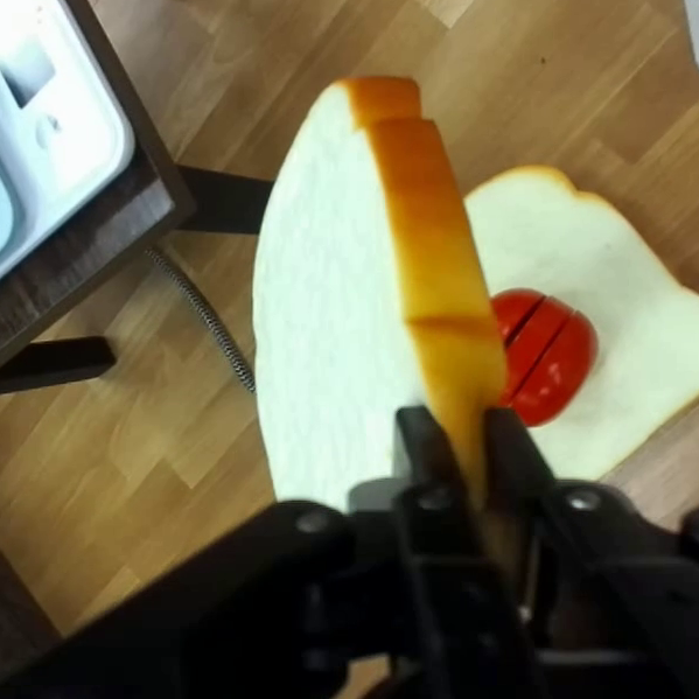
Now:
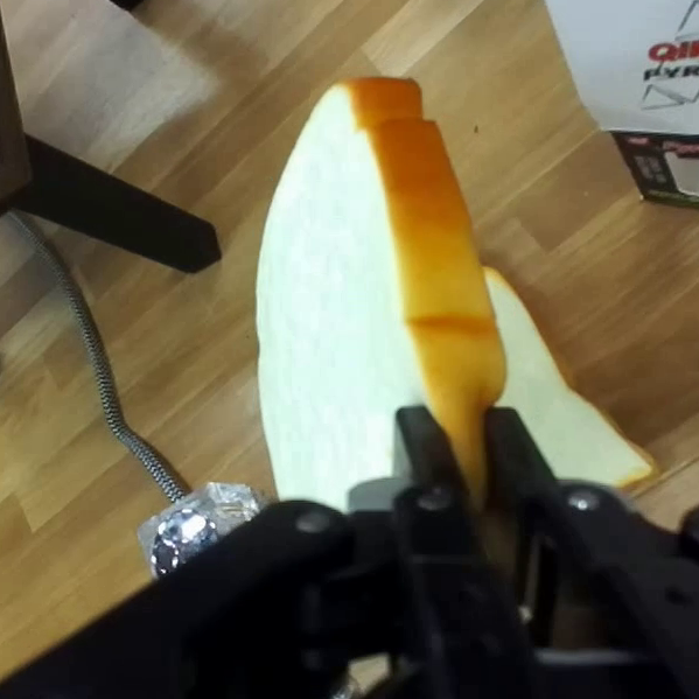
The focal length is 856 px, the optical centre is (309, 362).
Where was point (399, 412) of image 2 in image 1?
moved
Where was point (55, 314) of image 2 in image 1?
[159, 294]
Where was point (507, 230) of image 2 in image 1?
[590, 150]
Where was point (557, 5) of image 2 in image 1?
[696, 5]
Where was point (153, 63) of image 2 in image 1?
[197, 37]
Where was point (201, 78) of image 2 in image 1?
[253, 46]
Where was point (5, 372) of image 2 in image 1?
[123, 355]
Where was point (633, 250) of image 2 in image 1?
out of view
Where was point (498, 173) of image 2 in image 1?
[572, 99]
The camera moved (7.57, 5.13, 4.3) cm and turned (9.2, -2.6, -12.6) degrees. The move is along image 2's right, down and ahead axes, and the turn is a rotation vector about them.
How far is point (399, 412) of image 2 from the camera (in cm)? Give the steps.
In image 1: it moved, so can't triangulate
Depth by eye ~ 16.6 cm
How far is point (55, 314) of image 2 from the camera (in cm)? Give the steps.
In image 1: (159, 294)
Lens distortion: small
Corrected for the turn = (159, 294) rotated by (-9.2, 2.6, 12.6) degrees = (202, 404)
Parallax in x = 202 - 55 = 147 px
Pixels from centre = 202 - 309 = -107 px
Depth = (focal length * move right - pixels from centre * move ahead) / parallax = (856 * 7.57 - (-107) * 4.3) / 147 = (6479.92 - (-460.1)) / 147 = 6940.02 / 147 = 47.2 cm
